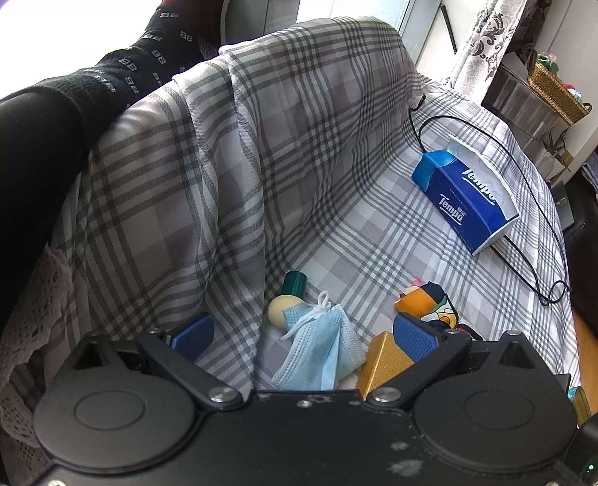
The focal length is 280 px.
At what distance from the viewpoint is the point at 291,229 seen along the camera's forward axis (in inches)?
10.97

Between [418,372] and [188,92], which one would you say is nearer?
[418,372]

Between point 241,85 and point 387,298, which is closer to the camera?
point 241,85

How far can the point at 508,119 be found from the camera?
2.278 ft

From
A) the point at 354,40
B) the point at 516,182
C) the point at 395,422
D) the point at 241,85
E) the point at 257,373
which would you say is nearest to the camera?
the point at 395,422

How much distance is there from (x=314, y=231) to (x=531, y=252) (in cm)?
40.2

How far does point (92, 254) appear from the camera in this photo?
0.446ft

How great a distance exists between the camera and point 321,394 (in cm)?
6.2

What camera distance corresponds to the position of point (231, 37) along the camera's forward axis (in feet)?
0.83

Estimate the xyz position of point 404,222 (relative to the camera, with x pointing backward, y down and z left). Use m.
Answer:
(-0.361, -0.032, -0.133)

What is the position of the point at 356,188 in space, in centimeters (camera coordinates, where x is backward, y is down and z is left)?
(-36.6, -7.7, -6.7)

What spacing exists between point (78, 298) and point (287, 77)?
227mm

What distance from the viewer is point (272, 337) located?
251mm

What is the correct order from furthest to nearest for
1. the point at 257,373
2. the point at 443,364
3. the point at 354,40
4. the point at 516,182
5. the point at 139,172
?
the point at 516,182, the point at 354,40, the point at 257,373, the point at 139,172, the point at 443,364

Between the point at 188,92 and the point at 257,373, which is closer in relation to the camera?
the point at 188,92

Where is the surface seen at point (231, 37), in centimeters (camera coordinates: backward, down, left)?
(-25.2, -24.4, 8.7)

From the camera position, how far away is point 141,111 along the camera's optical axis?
0.459ft

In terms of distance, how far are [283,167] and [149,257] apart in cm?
13.1

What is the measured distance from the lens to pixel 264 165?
0.21 m

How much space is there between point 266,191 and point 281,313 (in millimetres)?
106

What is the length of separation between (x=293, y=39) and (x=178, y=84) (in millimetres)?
116

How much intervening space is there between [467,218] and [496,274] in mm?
99

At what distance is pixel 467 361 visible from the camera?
0.264ft
